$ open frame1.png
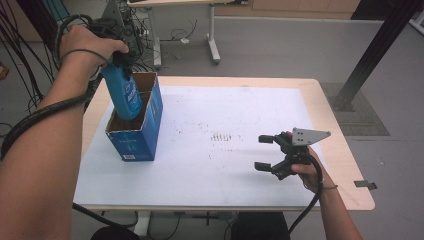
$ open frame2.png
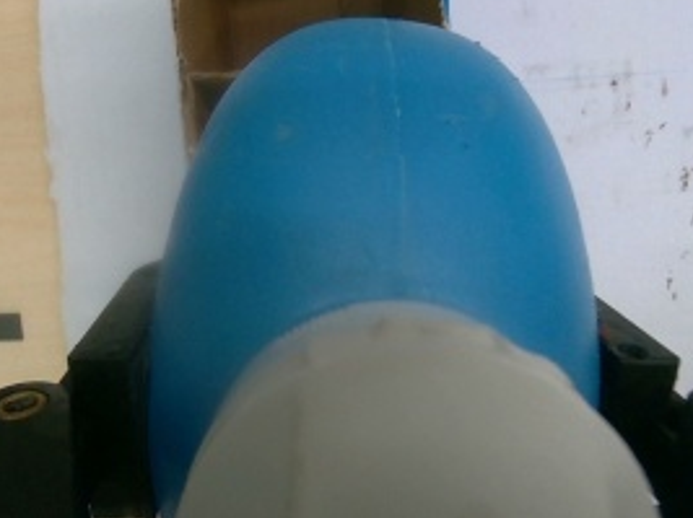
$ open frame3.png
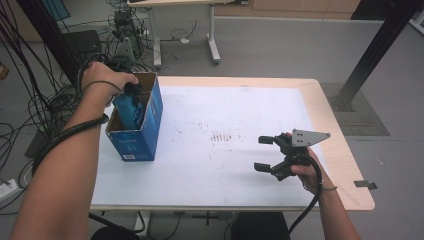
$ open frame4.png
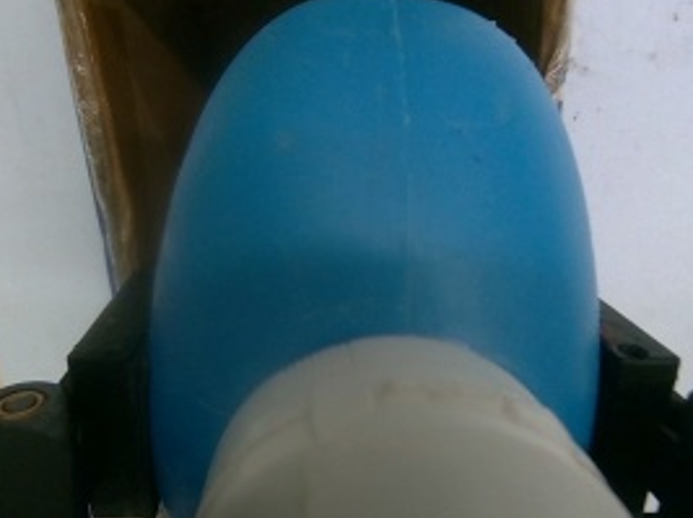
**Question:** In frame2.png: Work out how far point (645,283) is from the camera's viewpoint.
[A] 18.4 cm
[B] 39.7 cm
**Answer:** B

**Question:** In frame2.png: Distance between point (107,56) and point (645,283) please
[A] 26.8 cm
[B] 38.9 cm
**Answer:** B

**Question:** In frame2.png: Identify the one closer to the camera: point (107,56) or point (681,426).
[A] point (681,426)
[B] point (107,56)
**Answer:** A

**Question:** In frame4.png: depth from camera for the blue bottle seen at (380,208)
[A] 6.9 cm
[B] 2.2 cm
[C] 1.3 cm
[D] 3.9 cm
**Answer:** A

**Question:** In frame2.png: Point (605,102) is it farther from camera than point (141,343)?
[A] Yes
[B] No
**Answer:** A

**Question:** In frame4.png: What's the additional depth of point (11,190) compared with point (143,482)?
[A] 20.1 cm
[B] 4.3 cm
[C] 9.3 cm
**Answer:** A

